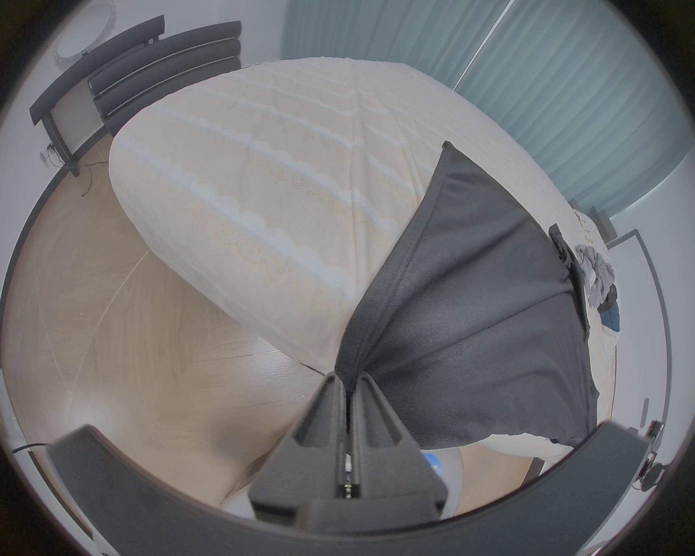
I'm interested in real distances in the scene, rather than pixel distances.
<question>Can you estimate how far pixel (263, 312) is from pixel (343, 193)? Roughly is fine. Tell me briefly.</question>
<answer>Looks like 5 inches.</answer>
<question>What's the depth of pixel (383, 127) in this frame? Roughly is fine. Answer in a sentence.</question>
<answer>The depth is 9 inches.</answer>
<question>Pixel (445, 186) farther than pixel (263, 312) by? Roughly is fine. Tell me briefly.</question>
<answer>Around 2 inches deeper.</answer>
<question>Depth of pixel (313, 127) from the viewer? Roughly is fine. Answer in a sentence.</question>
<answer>Pixel (313, 127) sits about 8 inches away.</answer>
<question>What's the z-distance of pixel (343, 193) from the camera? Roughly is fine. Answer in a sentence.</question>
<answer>It's 7 inches away.</answer>
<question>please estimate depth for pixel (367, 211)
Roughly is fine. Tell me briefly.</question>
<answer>Estimated at 7 inches.</answer>
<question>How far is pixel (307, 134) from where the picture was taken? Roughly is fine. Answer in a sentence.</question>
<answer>I'd estimate 7 inches.</answer>
